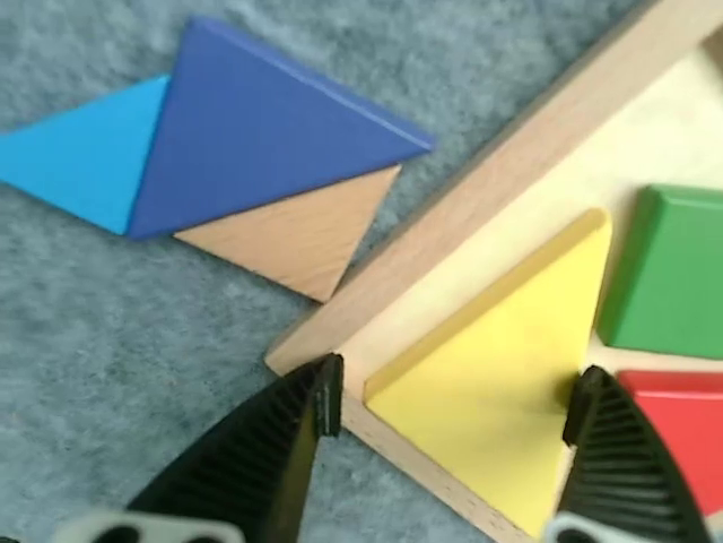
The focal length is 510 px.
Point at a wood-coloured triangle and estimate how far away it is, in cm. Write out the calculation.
Pixel: (288, 239)
Endpoints: (286, 198), (316, 300)
Size in the image = sqrt((316 - 286)**2 + (300 - 198)**2) = 106 px
True size ~ 2.3 cm
Distance from the camera = focal length * true size / size in the image = 510 * 2.3 / 106 = 11.1 cm
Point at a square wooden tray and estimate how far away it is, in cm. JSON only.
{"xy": [487, 181], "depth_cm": 9.6}
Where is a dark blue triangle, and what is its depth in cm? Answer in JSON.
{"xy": [261, 126], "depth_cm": 9.1}
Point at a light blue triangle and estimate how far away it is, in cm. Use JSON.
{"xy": [79, 157], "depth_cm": 9.5}
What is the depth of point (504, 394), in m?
0.12
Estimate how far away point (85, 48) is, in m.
0.09
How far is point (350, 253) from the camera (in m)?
0.10
